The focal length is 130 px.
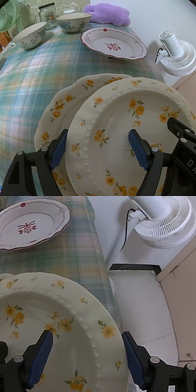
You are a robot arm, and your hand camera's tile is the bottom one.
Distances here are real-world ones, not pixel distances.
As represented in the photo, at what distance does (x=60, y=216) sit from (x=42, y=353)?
242 mm

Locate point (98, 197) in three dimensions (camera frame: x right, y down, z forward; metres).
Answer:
(0.014, -0.431, 0.478)

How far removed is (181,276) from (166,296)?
0.871 feet

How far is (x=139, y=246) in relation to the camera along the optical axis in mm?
863

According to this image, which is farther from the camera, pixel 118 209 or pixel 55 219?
pixel 118 209

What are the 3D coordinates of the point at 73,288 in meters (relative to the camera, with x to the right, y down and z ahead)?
(-0.022, -0.005, 0.118)

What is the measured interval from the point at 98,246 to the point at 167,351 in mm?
1067

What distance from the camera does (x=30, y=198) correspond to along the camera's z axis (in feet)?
0.912

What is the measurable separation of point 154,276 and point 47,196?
3.776 ft

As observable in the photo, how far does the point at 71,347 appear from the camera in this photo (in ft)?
0.367

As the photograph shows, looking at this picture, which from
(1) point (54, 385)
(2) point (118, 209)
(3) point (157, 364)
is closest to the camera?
(3) point (157, 364)

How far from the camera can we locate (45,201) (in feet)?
0.753

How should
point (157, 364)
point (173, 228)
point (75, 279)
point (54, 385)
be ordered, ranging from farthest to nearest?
point (173, 228)
point (75, 279)
point (54, 385)
point (157, 364)

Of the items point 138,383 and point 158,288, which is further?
point 158,288

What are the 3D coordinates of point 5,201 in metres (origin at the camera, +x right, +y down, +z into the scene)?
(-0.228, -0.244, 0.212)

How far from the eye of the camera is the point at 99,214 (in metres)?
0.570

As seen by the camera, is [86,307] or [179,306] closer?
[86,307]

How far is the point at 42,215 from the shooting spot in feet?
0.775

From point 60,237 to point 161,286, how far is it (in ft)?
3.815

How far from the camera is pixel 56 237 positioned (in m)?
0.223

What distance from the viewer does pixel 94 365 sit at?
3.59 inches

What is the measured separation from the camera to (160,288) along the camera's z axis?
1163 millimetres

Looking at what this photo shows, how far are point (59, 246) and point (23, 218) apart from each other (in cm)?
13.1
